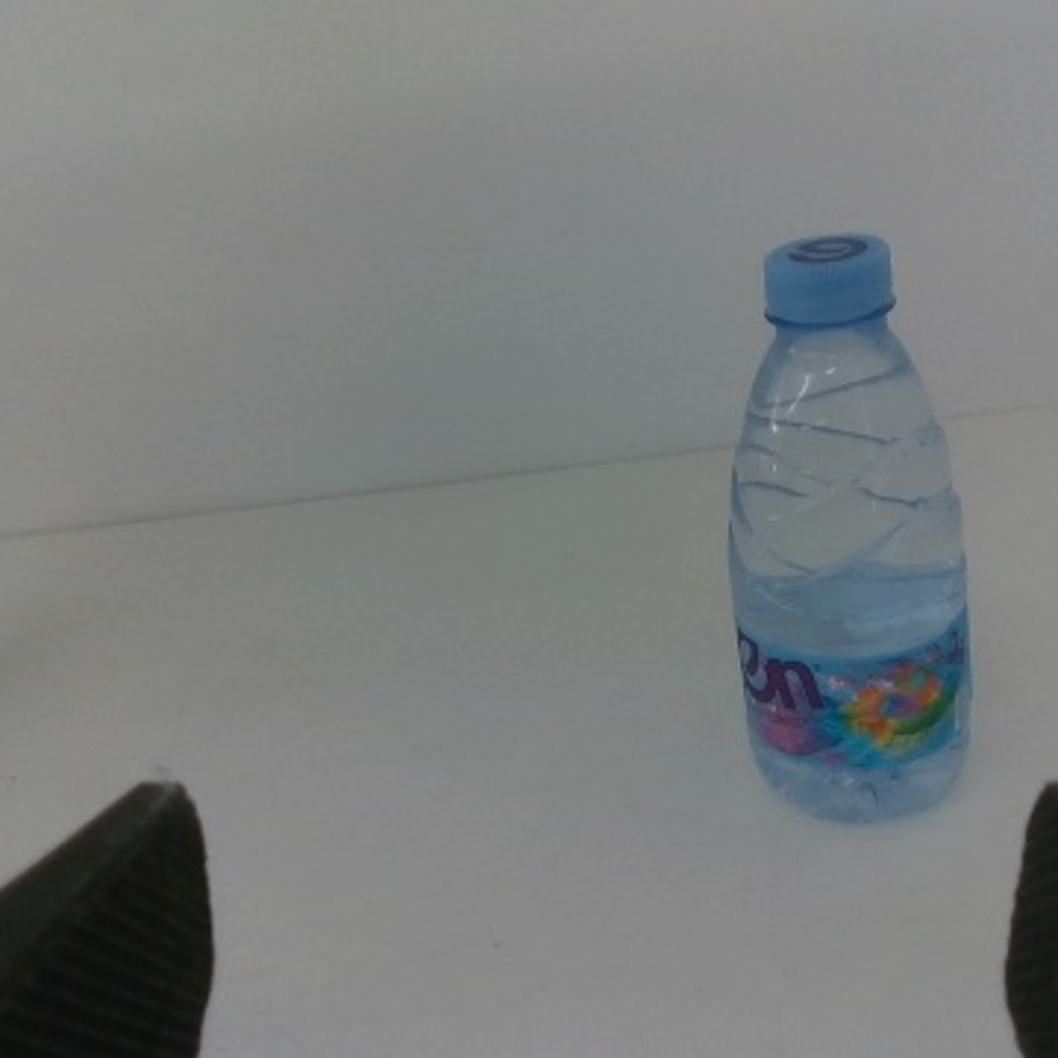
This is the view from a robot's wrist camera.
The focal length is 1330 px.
The bottle near [844, 501] is at a depth of 0.330 m.
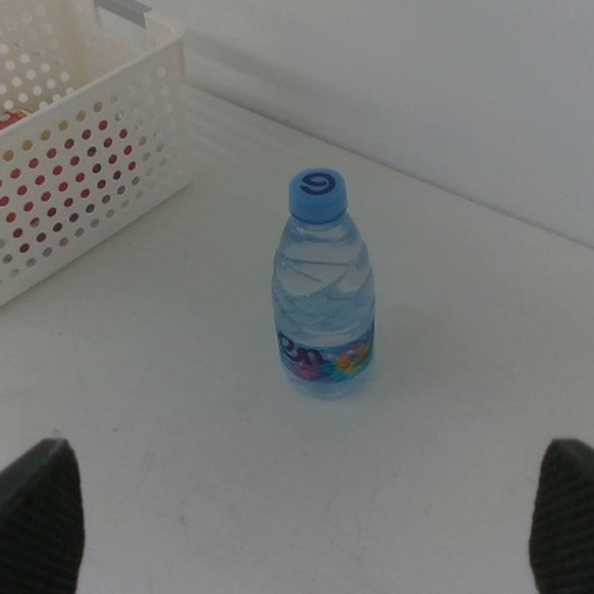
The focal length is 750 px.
The bottle near [324, 274] is at a depth of 0.420 m.
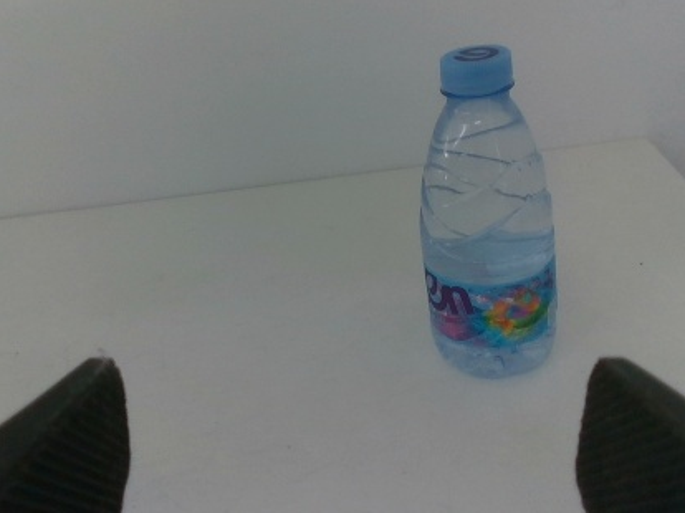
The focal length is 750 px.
The bottle near [485, 196] is at a depth of 0.328 m.
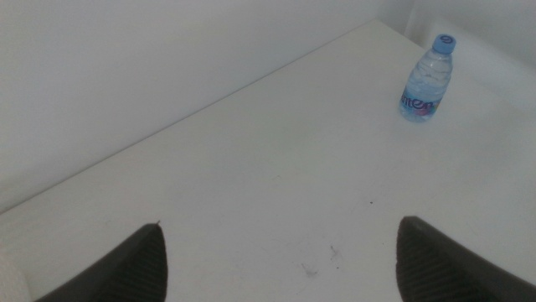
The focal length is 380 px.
The bottle near [429, 80] is at a depth of 0.597 m.
